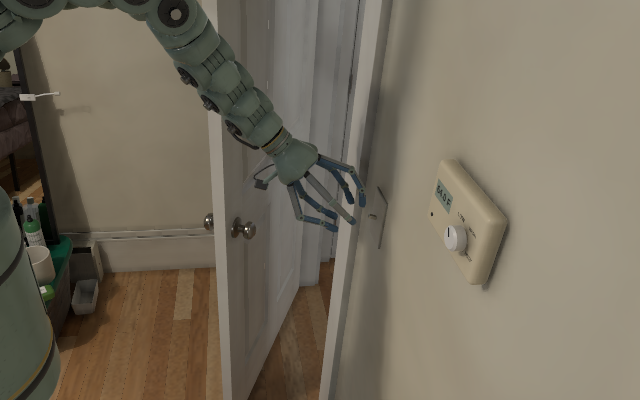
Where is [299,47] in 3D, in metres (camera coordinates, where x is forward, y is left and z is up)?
(1.651, 0.071, 0.530)

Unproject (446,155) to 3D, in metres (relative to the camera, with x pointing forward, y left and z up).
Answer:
(0.678, -0.181, 0.064)

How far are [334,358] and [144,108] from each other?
138.3cm

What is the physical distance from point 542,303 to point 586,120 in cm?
18.5

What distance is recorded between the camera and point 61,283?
6.936 feet

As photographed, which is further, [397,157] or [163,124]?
[163,124]

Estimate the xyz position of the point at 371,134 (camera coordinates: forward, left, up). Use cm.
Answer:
(102.1, -11.1, 14.1)

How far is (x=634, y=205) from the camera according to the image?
0.364m

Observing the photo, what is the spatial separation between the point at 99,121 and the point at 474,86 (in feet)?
6.268

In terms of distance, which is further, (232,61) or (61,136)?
(61,136)

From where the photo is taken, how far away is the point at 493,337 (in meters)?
0.568

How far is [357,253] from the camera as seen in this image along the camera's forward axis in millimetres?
1181

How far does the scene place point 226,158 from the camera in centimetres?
122.2

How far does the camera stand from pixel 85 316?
225.5cm

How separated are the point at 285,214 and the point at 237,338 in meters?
0.534

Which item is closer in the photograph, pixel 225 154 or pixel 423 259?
pixel 423 259

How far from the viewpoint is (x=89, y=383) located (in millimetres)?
1957

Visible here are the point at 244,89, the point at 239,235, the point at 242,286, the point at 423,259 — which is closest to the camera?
the point at 423,259

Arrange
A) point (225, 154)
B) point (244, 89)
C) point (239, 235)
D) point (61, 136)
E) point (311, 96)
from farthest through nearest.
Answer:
point (61, 136) > point (311, 96) > point (239, 235) > point (225, 154) > point (244, 89)

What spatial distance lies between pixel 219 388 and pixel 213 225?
932 millimetres

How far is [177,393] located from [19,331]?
4.611 ft

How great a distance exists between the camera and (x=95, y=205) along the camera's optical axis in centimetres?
231.3

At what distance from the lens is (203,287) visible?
2.479m
